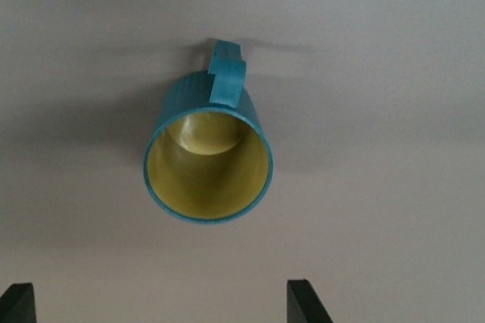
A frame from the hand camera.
1. how far the cup from gripper fingers
1) 13 in 2) 8 in
2) 8 in
